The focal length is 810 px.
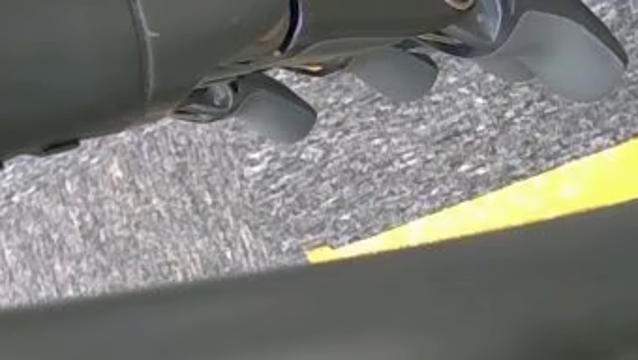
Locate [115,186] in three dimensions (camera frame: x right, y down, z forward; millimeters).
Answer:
(-214, 10, 884)

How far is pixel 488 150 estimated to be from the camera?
0.67 m

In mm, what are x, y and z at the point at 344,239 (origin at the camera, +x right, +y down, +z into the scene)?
(24, 55, 741)

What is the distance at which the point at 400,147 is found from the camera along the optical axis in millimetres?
710

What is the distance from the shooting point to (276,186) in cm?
77.8

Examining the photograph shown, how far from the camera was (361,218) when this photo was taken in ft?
2.40

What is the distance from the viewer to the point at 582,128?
62.7 centimetres

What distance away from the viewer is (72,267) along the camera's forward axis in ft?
3.03

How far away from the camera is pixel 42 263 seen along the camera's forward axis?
3.108 ft

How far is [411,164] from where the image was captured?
704mm

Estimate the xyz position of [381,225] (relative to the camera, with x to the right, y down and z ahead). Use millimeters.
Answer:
(57, 42, 721)

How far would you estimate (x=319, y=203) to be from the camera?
754 millimetres
